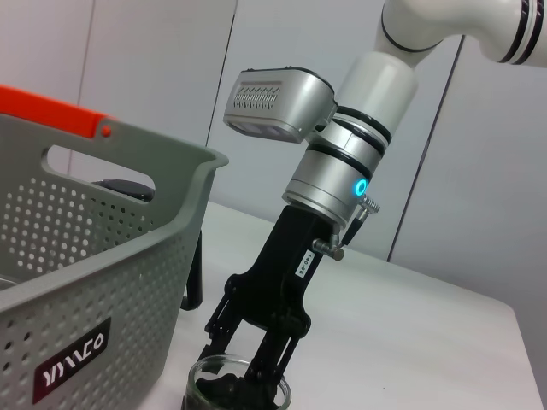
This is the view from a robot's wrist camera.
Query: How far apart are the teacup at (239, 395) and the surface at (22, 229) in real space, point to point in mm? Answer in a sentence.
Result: The segment joining the teacup at (239, 395) and the surface at (22, 229) has a length of 258 mm.
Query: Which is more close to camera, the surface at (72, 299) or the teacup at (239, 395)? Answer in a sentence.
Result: From the camera's viewpoint, the closer of the surface at (72, 299) and the teacup at (239, 395) is the surface at (72, 299).
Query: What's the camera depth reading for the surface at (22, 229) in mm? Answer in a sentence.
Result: The surface at (22, 229) lies at roughly 483 mm from the camera.
